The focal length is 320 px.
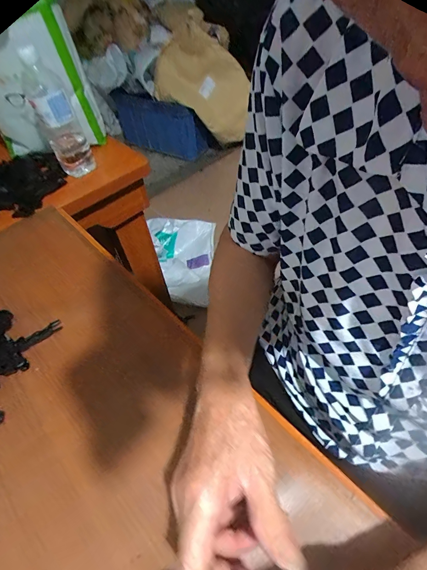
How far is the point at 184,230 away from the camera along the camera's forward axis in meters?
1.358

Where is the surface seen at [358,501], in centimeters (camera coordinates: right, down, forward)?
(12.1, 18.1, 26.9)

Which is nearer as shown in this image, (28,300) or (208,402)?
(208,402)

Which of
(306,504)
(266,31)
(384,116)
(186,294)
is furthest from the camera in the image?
(186,294)

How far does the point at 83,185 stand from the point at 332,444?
634 millimetres

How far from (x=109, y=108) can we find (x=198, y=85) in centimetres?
56.6

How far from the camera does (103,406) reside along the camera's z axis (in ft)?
1.123

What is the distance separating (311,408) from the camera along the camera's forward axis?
1.304 ft

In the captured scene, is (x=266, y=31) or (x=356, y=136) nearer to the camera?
(x=356, y=136)

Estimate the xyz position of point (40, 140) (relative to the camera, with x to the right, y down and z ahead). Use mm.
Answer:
(-393, -326, 729)

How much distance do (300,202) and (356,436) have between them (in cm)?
25.7

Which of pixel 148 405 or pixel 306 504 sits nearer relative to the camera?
pixel 306 504

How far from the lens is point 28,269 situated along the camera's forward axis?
592 millimetres

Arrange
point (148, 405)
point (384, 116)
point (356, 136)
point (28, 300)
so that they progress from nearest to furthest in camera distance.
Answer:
point (384, 116) < point (356, 136) < point (148, 405) < point (28, 300)

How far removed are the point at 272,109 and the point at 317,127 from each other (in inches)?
1.78

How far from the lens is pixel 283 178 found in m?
0.273

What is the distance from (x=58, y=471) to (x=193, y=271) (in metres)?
0.933

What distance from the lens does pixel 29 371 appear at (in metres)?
0.371

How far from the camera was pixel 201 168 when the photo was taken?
5.917ft

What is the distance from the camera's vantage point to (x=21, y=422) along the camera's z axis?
334 millimetres

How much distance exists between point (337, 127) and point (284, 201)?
0.269ft

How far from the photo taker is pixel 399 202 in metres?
0.209

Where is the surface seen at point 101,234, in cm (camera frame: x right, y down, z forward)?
(-24.5, -11.0, 70.6)
